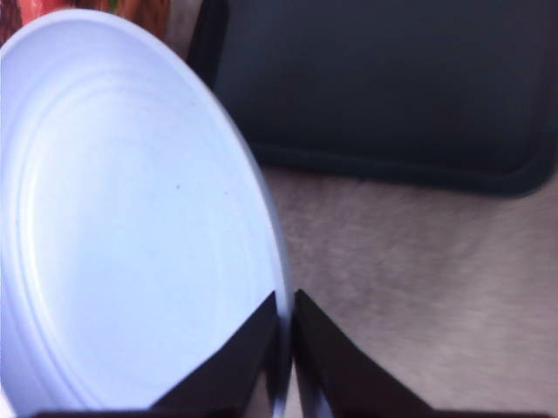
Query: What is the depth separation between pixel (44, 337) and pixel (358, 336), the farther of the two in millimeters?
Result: 34 mm.
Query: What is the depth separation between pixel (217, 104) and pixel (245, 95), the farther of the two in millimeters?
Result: 190 mm.
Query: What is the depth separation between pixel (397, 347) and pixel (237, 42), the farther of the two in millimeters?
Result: 91 mm.
